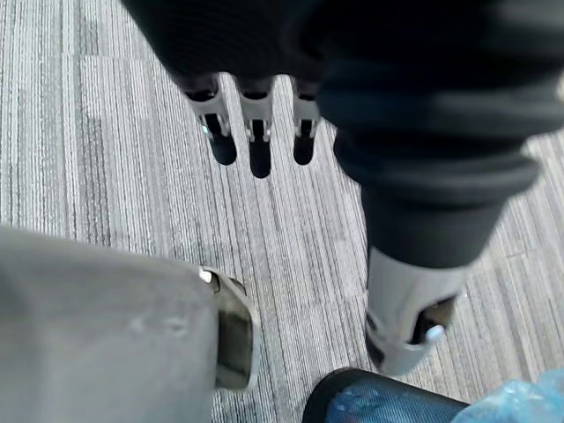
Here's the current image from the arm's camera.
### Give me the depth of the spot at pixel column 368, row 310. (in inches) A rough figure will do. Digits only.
3

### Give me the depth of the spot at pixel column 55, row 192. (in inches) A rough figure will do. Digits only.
13

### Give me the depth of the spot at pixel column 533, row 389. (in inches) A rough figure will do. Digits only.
10

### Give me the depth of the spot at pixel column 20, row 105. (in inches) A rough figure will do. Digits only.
14

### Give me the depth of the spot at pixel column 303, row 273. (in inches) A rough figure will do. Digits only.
17

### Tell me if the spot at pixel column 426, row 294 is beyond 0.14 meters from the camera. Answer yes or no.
no

